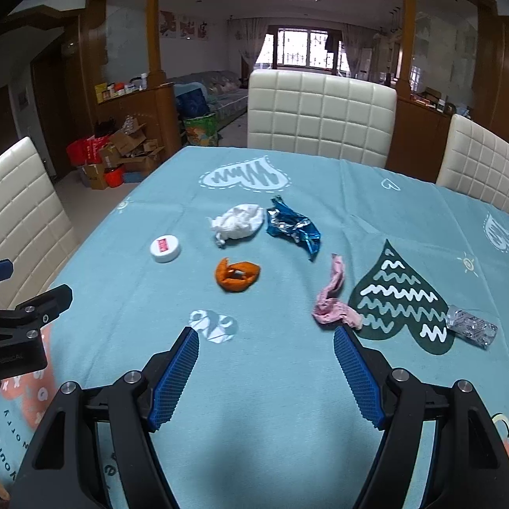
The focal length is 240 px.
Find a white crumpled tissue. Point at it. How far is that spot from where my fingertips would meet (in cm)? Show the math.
Where the fingertips would meet: pixel (268, 332), depth ≈ 12.9 cm
White crumpled tissue: pixel (239, 223), depth ≈ 28.8 cm
Ahead = object depth - fingertip depth = 28.8 - 12.9 = 15.9 cm
Right of the fingertips ≈ -3.3 cm
Down from the fingertips ≈ -8.8 cm
Distance = sqrt(ahead^2 + right^2 + down^2) = sqrt(15.9^2 + (-3.3)^2 + (-8.8)^2) = 18.5 cm
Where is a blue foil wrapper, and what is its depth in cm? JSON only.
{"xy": [294, 230], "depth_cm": 29.0}
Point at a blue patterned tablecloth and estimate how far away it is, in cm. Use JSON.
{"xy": [391, 211], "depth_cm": 36.5}
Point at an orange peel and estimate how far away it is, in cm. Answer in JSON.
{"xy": [236, 275], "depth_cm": 25.8}
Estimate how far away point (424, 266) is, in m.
0.282
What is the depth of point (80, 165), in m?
1.821
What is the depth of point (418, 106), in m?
1.236
